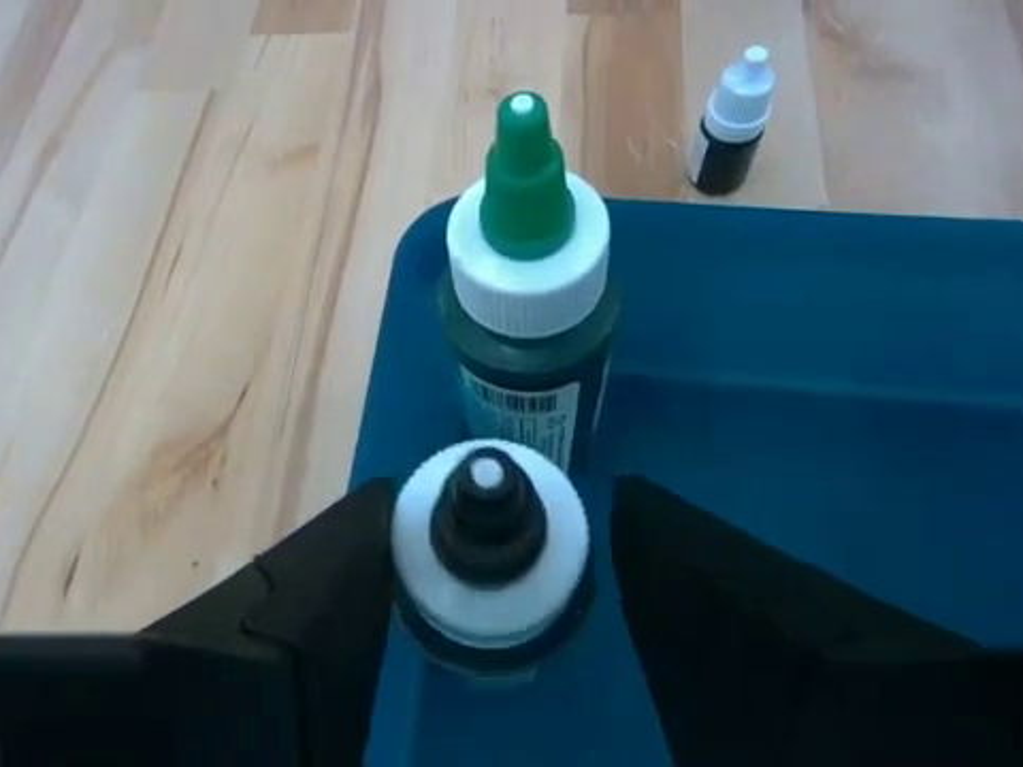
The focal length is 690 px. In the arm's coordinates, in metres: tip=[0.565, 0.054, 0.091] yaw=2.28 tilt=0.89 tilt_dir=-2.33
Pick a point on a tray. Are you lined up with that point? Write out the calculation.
Tray: pixel (827, 427)
Going straight down, the gripper lands at: (509, 509)
Error right in the image ≈ 0.086 m
Error up in the image ≈ 0.048 m
Image right, in the arm's axes = (cos(yaw), sin(yaw)) = (cos(2.28), sin(2.28)) = (-0.651, 0.759)
Image up, in the arm's axes = (-sin(yaw), cos(yaw)) = (-0.759, -0.651)
Move = error right × image right + error up × image up = 0.086 × (-0.651, 0.759) + 0.048 × (-0.759, -0.651) = (-0.092, 0.034) m
New position = tip + move = (0.565, 0.054) + (-0.092, 0.034) = (0.473, 0.088) m
Length of the move = √((-0.092)² + 0.034²) = 0.098 m
Lined up (within 0.02 m)? 0.098 ≥ 0.02, so no
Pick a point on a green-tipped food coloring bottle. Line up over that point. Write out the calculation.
Green-tipped food coloring bottle: pixel (521, 278)
Going straight down, the gripper lands at: (509, 509)
Error right in the image ≈ 0.004 m
Error up in the image ≈ 0.031 m
Image right, in the arm's axes = (cos(yaw), sin(yaw)) = (cos(2.28), sin(2.28)) = (-0.651, 0.759)
Image up, in the arm's axes = (-sin(yaw), cos(yaw)) = (-0.759, -0.651)
Move = error right × image right + error up × image up = 0.004 × (-0.651, 0.759) + 0.031 × (-0.759, -0.651) = (-0.026, -0.017) m
New position = tip + move = (0.565, 0.054) + (-0.026, -0.017) = (0.539, 0.037) m
Length of the move = √((-0.026)² + (-0.017)²) = 0.031 m
Lined up before moving (within 0.02 m)? 0.031 ≥ 0.02, so no
